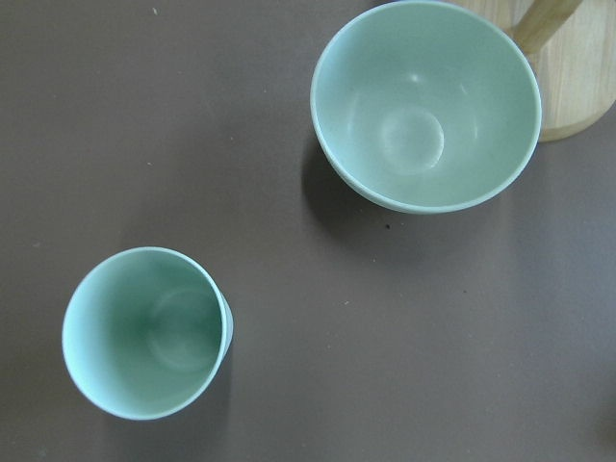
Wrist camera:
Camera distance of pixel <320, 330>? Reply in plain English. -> Estimated at 0.29 metres.
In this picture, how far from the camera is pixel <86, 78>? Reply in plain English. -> 0.32 metres, roughly.
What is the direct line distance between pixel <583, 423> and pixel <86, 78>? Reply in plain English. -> Close to 0.40 metres.
